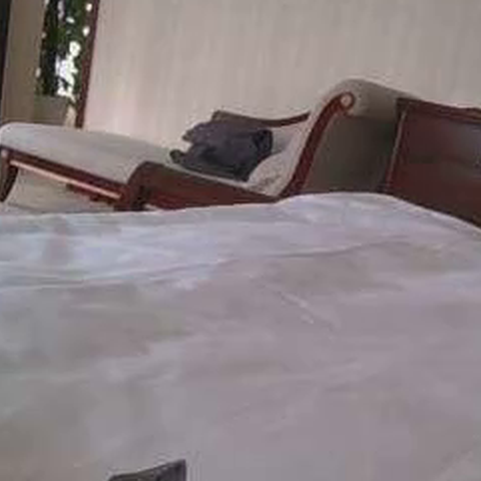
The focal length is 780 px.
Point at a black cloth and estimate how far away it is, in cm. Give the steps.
Position in the image: (228, 146)
Endpoints: (185, 139), (267, 155)
Size in the image = √((267 - 185)² + (155 - 139)²) = 84 px
Physical size ≈ 38.5 cm
Depth = focal length × physical size / size in the image = 780 × 38.5 / 84 = 357.5 cm
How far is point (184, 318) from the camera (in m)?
0.575
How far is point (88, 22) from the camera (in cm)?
436.5
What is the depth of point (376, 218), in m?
1.282
